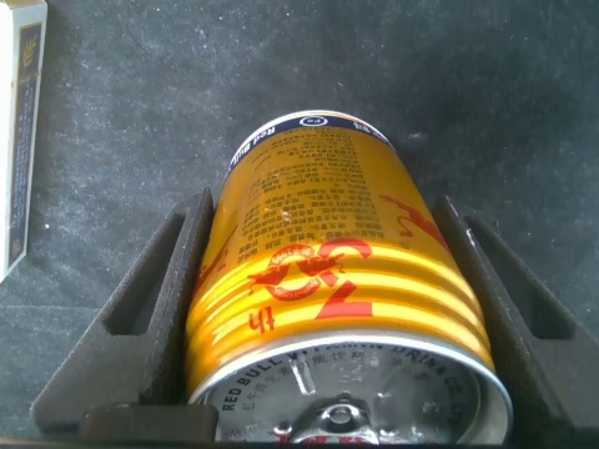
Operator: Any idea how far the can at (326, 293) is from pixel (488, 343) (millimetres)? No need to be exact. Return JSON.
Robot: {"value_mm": 38}
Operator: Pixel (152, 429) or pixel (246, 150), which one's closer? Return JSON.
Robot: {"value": "pixel (152, 429)"}
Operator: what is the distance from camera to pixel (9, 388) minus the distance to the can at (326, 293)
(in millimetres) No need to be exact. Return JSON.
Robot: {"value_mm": 130}
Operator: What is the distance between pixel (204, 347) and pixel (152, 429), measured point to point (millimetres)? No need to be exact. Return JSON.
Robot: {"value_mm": 19}
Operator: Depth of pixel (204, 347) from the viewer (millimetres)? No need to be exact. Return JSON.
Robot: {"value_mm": 79}
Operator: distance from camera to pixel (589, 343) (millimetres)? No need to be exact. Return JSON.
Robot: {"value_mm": 80}
